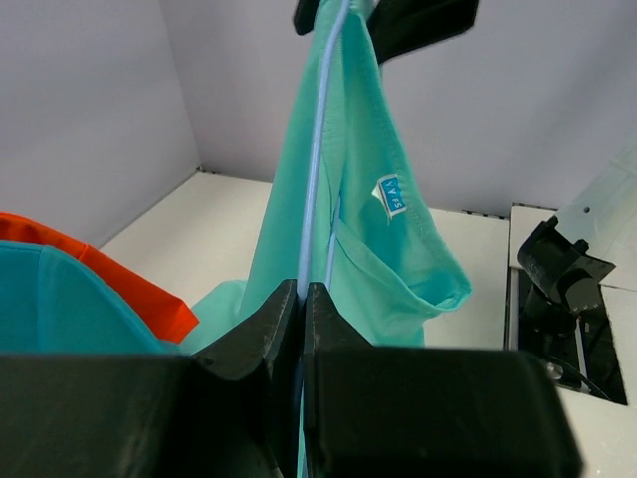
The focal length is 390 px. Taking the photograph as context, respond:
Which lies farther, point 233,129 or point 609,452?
point 233,129

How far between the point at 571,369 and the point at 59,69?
0.853 m

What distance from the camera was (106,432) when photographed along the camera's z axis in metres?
0.031

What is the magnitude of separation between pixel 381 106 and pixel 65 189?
2.161ft

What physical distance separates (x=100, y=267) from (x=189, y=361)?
34.0cm

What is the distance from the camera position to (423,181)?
2.584 feet

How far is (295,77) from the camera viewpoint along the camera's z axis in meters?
0.760

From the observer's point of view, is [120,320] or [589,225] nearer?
[120,320]

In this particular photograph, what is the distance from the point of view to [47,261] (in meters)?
0.267

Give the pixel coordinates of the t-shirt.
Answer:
[368,200]

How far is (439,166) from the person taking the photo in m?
0.757

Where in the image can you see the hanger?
(317, 149)

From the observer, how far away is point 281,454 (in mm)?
79

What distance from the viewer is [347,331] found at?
0.312 feet

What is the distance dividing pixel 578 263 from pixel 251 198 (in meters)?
0.610

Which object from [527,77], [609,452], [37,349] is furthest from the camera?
[527,77]

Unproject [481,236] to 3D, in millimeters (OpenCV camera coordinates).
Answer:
(295, -15, 685)

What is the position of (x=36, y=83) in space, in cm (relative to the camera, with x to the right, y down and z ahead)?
(-43.1, -25.1, 59.6)

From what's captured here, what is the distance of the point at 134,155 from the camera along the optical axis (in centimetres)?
79.8
